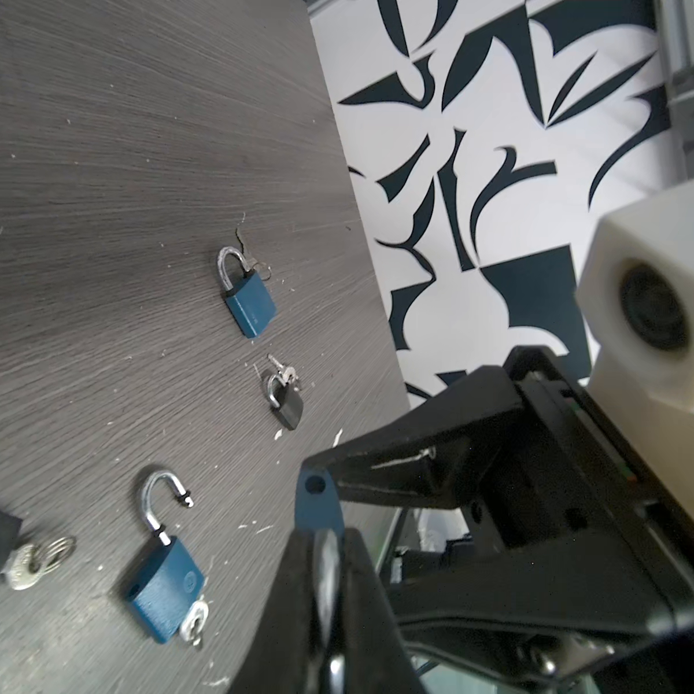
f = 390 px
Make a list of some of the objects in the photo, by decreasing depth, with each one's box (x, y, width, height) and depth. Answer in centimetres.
black padlock: [266, 355, 37, 76], 35.7 cm
silver key: [179, 599, 30, 50], 23.3 cm
silver key: [3, 537, 73, 53], 17.0 cm

